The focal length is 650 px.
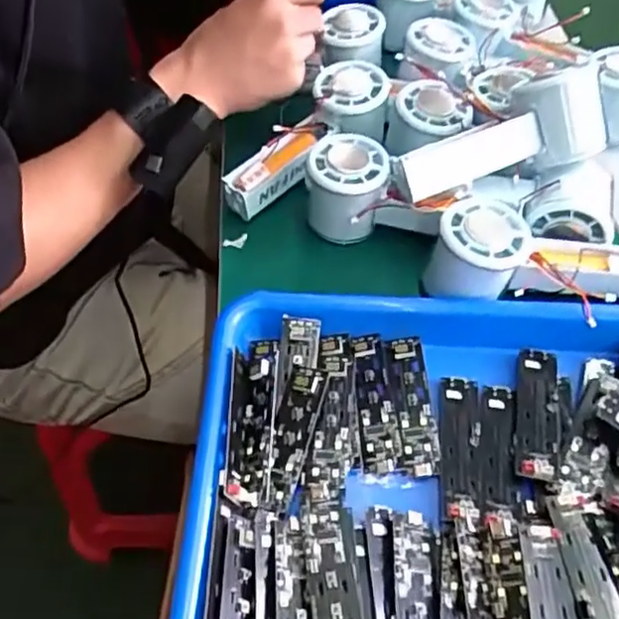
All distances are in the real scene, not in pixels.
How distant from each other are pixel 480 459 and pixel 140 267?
17.24 inches

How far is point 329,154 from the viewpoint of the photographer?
1.501ft

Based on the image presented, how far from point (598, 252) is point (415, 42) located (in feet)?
0.778

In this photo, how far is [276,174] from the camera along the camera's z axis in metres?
0.481

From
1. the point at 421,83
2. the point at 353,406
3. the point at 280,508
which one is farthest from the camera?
the point at 421,83

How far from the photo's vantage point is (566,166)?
1.492ft

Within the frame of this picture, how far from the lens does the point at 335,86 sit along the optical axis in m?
0.495

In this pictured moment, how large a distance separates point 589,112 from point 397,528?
0.304 meters

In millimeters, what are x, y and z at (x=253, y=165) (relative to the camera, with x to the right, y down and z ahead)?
(-41, -106, 480)

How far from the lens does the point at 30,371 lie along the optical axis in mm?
609

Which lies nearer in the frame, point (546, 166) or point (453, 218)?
point (453, 218)

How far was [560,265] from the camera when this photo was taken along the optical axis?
43.4 cm

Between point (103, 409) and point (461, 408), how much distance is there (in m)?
0.382

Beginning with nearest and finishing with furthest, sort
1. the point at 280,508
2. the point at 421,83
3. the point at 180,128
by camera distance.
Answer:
the point at 280,508 < the point at 180,128 < the point at 421,83

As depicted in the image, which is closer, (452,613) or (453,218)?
(452,613)

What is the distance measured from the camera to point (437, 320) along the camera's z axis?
1.368 feet

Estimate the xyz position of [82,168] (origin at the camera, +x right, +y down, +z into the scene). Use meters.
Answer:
(-0.166, -0.104, 0.478)

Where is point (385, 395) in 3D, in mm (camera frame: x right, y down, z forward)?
(46, 52, 397)

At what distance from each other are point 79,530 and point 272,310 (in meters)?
0.745

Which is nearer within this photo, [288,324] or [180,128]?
[288,324]

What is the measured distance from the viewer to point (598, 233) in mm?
444

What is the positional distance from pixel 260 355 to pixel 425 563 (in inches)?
5.98

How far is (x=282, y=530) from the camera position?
1.116ft
